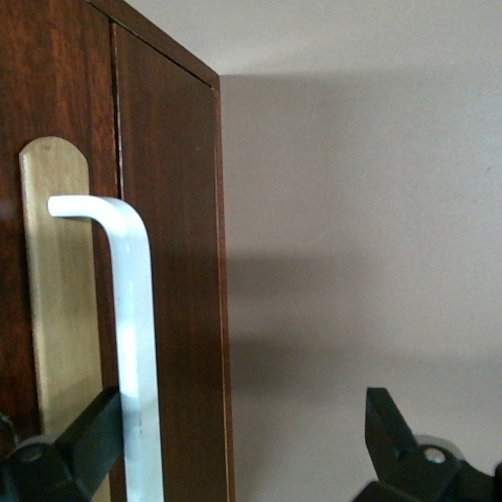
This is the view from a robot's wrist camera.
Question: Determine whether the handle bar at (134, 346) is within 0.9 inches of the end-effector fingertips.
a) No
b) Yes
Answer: a) No

